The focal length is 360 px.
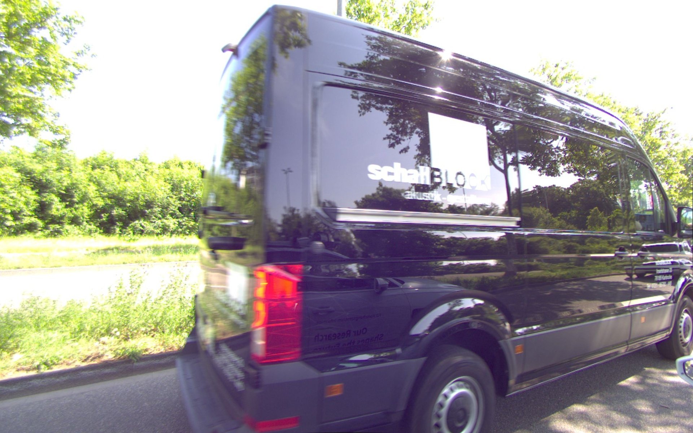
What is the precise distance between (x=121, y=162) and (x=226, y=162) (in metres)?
0.36

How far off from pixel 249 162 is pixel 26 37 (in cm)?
80

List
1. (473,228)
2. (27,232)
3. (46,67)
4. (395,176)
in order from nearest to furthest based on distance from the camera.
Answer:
(27,232), (46,67), (395,176), (473,228)

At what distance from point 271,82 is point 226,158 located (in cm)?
42

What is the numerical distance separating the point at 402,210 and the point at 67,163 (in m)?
1.43

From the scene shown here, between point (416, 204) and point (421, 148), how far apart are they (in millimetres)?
307

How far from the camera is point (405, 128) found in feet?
6.29

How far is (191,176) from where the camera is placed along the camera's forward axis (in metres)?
1.41

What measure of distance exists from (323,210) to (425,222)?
0.62 metres

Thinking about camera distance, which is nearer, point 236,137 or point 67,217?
point 67,217

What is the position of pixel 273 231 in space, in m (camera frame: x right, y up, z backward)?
(-0.34, -0.05, -1.60)

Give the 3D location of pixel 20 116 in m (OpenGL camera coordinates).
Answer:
(-1.06, 0.32, -1.14)

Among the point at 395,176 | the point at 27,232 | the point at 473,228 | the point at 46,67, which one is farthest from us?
the point at 473,228

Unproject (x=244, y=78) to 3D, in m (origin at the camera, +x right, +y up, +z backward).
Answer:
(-0.46, 0.60, -1.56)

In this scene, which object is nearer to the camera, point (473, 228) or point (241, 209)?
point (241, 209)

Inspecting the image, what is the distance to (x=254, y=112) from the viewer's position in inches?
61.3

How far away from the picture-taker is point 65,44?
4.04ft

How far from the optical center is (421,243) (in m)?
1.89

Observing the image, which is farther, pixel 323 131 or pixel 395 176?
pixel 395 176

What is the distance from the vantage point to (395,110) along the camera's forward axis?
195cm

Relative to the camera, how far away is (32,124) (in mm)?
1181

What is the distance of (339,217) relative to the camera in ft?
5.16

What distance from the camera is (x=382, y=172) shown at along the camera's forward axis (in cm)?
168
